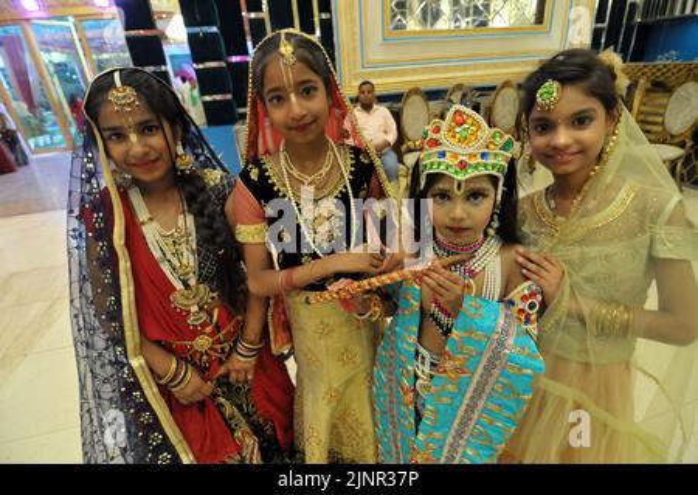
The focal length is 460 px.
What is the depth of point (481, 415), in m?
0.87
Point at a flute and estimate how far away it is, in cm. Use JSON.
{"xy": [380, 281], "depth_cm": 74.7}
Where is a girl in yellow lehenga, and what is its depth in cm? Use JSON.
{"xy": [310, 238], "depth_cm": 87.1}
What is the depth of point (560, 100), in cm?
75.0
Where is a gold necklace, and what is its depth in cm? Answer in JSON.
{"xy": [176, 259], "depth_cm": 92.9}
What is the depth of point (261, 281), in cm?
87.8
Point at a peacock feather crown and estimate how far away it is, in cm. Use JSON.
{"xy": [464, 148], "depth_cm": 73.7}
